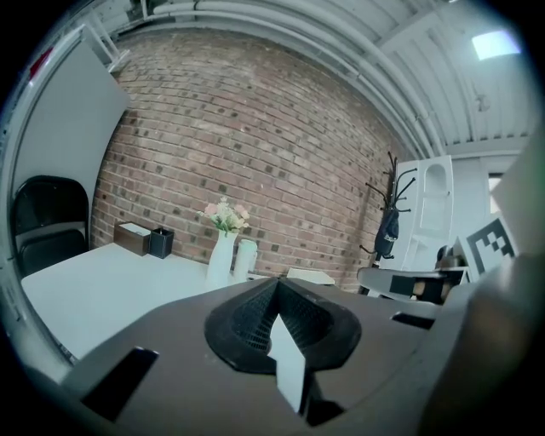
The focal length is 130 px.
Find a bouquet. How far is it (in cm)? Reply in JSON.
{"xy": [227, 218], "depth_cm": 42.6}
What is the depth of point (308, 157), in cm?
72.7
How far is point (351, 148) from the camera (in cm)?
82.4
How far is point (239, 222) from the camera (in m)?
0.48
